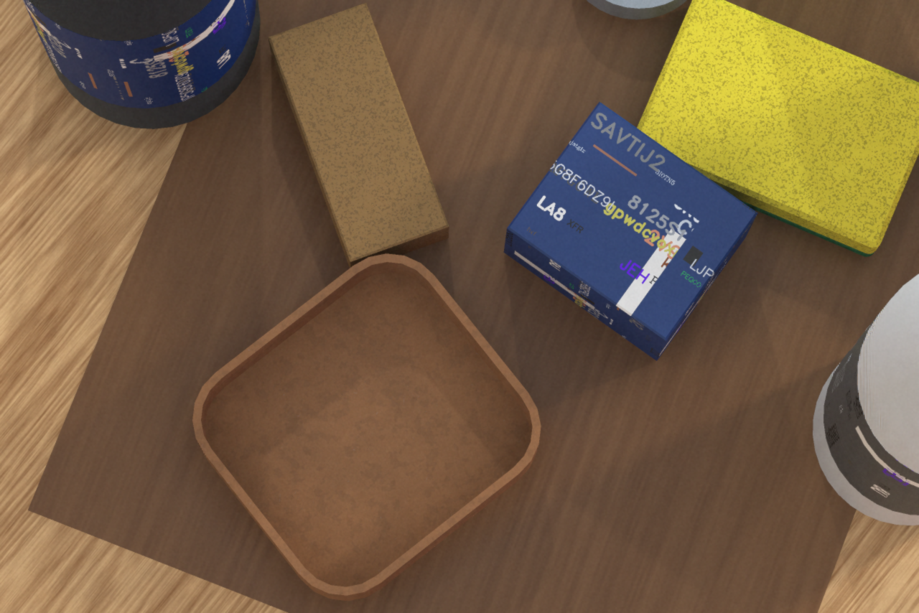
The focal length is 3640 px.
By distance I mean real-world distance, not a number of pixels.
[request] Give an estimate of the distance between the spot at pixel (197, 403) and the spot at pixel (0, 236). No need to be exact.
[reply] 0.1 meters
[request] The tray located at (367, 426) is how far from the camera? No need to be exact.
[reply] 1.5 meters
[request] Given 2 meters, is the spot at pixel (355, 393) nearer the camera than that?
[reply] Yep
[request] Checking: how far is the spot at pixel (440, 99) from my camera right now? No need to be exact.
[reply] 1.5 meters
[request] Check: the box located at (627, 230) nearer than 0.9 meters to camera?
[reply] Nope
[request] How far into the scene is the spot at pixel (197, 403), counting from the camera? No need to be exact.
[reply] 1.4 meters
